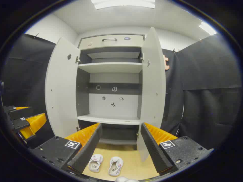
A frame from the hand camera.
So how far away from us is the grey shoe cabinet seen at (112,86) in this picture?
78.8 cm.
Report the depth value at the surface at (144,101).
43.6 cm.
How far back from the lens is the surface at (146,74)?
41.6 cm.
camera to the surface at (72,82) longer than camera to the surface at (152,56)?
Yep.
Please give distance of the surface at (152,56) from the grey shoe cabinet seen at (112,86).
53.6 cm.
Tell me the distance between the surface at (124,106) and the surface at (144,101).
37.2 cm.
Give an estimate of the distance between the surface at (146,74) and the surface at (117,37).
41.7 cm.
